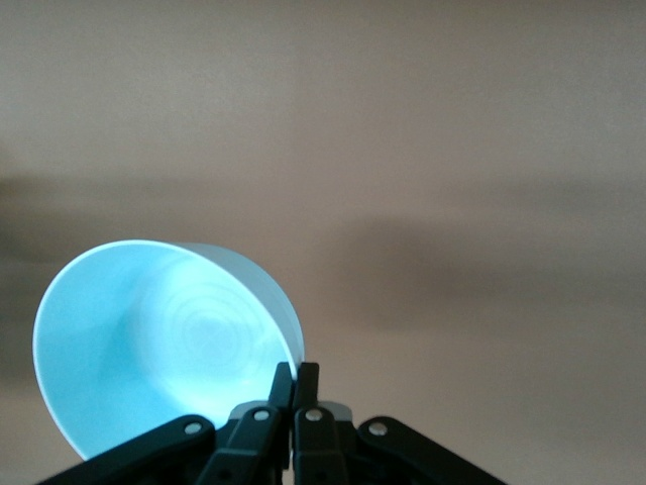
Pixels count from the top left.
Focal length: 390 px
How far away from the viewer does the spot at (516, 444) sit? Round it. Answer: 0.45 metres
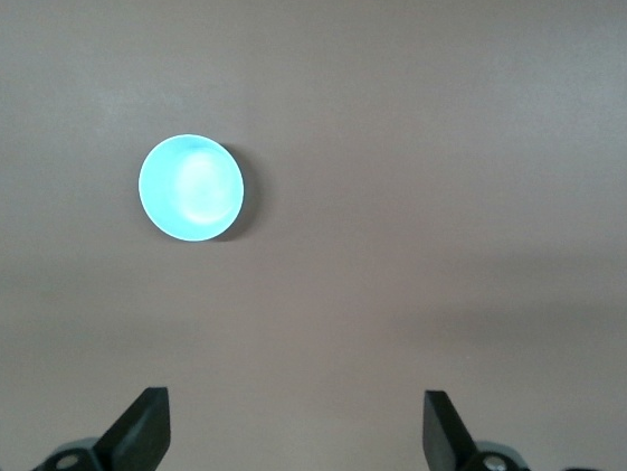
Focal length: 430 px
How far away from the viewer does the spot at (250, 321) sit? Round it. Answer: 0.56 metres
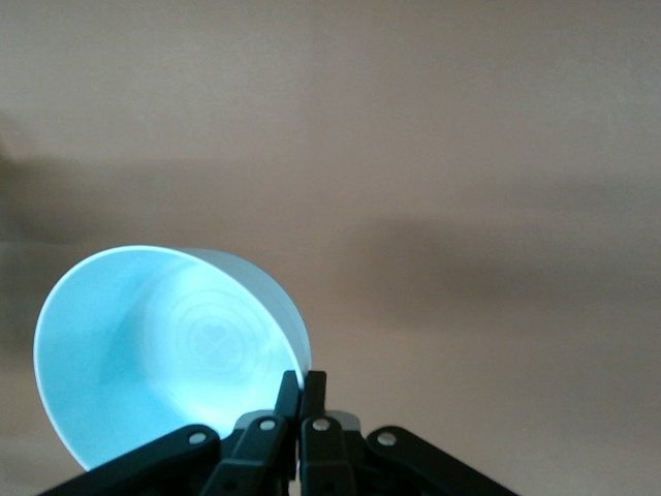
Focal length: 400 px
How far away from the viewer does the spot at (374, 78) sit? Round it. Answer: 0.39 metres
